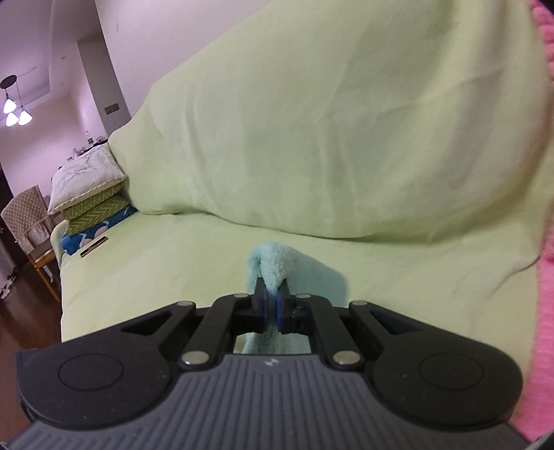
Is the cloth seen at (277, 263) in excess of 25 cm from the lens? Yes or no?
no
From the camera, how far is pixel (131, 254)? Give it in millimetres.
Its depth is about 735 mm.
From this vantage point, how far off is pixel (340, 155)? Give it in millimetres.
Pixel (340, 155) sits about 346 mm away.
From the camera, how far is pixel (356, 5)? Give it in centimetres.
It's roughly 21.8 cm from the lens.
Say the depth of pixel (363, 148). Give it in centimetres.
Roughly 31.7 cm.
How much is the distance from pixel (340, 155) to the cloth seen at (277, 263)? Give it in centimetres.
Roughly 26.3 cm.
